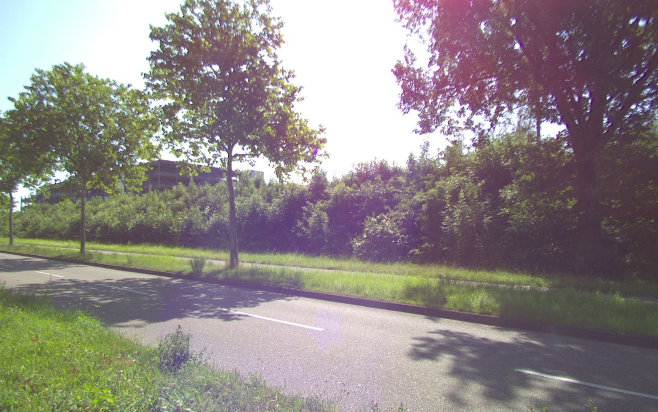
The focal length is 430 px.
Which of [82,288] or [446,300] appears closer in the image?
[446,300]

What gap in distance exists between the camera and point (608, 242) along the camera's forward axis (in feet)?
64.4

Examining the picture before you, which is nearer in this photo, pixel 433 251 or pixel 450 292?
pixel 450 292

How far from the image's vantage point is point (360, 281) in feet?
40.3

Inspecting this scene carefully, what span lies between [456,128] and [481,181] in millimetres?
7280

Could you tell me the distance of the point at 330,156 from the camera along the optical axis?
18.7 metres

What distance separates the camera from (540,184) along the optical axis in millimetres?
18249

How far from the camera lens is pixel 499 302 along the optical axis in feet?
29.4

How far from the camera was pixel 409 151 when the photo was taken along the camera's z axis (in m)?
31.5

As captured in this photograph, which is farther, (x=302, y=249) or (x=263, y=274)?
(x=302, y=249)

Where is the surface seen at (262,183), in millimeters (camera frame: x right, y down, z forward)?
(-6542, -2107, 41408)

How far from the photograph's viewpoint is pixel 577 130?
18.7m

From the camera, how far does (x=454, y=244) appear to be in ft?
74.0

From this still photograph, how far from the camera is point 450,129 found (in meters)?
19.8

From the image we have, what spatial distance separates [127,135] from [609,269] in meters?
27.7

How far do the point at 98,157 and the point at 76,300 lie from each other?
15.4m

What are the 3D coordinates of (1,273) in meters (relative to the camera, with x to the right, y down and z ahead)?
(-12.91, 2.55, 15.85)

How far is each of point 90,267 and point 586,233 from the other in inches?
878

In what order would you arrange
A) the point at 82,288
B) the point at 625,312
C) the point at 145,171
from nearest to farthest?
the point at 625,312, the point at 82,288, the point at 145,171

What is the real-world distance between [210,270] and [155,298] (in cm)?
569

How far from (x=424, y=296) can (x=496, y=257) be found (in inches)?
479

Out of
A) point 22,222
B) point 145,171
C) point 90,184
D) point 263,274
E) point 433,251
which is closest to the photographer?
point 263,274

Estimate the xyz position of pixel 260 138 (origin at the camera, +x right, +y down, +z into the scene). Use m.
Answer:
(-2.80, -2.64, 17.29)
